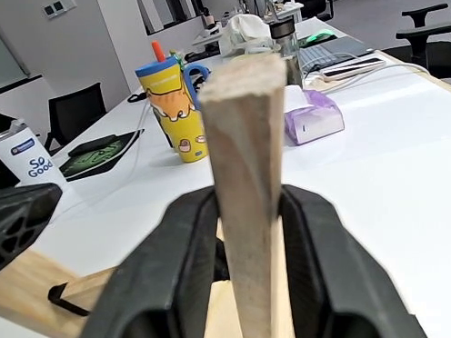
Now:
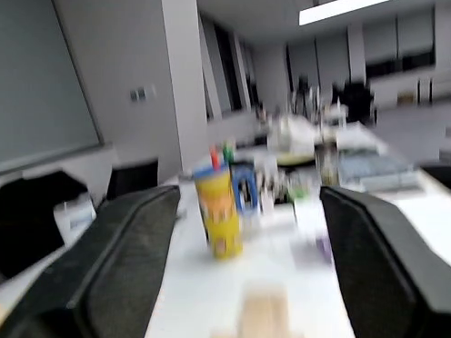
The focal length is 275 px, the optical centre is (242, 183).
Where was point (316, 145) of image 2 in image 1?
[272, 25]
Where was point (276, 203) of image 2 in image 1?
hidden
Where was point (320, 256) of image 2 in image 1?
[287, 139]
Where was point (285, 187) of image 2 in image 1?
hidden
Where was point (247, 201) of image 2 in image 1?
hidden
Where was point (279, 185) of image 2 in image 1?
hidden
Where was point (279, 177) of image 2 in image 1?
hidden
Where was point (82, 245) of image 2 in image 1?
on the gripper
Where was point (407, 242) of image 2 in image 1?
on the gripper
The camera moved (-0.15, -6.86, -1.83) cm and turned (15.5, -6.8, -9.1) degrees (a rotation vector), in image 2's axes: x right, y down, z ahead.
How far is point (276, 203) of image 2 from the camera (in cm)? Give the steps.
Same point in image 1: hidden, so can't triangulate
Estimated depth ≈ 83.5 cm
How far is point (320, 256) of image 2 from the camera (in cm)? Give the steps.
Same point in image 1: (287, 139)
Lens distortion: small
With the camera's turn undone = (287, 139) rotated by (-15.5, 6.8, 9.1) degrees = (322, 224)
Shift in y = 224 - 256 = -32 px
Pixels from centre = 224 - 183 = 41 px
Depth = (focal length · move down - pixels from centre · move ahead) / shift = (275 · (-6.86) - 41 · (-1.83)) / (-32) = (-1886.5 - (-75.03)) / (-32) = -1811.47 / (-32) = 56.6 cm
